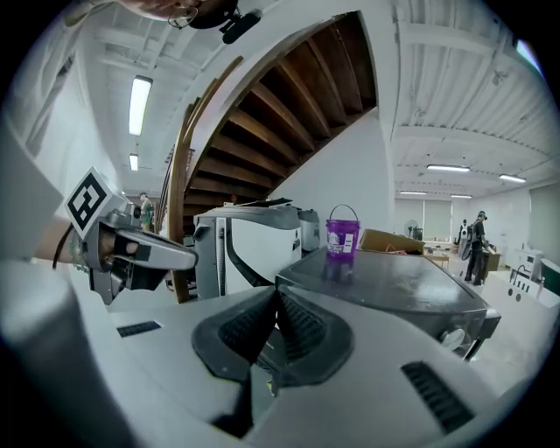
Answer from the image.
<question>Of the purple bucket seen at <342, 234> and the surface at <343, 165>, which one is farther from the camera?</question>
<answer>surface at <343, 165></answer>
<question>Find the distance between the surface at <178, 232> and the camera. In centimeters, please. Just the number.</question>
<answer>119.5</answer>
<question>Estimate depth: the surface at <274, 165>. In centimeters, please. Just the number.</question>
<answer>169.4</answer>
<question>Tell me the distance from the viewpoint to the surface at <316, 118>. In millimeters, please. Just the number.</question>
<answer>1183</answer>
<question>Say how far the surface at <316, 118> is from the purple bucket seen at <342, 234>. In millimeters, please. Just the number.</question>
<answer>1330</answer>
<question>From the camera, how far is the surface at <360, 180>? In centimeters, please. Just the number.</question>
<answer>142.8</answer>
